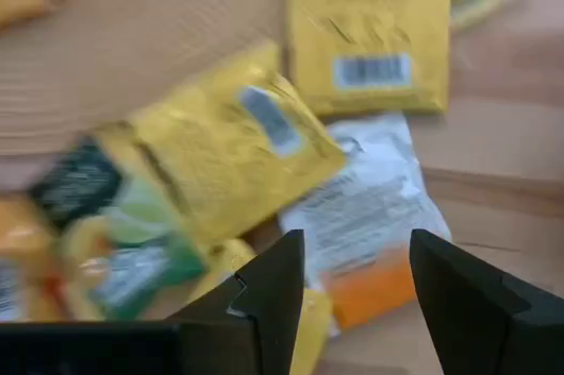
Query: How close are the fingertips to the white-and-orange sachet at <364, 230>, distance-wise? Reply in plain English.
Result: The separation between the fingertips and the white-and-orange sachet at <364, 230> measures 37 millimeters.
